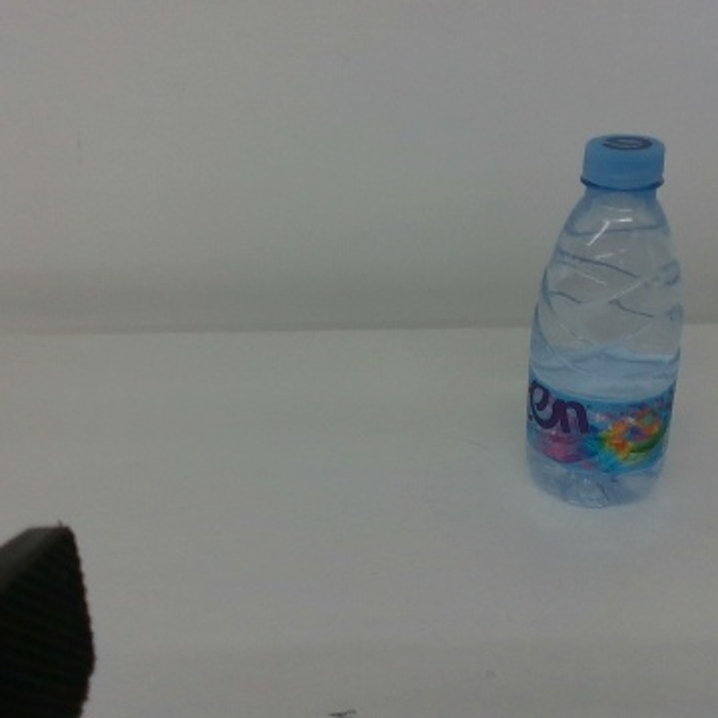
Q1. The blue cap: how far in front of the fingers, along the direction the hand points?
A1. Around 26.2 cm to go.

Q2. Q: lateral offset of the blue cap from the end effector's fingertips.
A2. Estimate: 8.9 cm to the right.

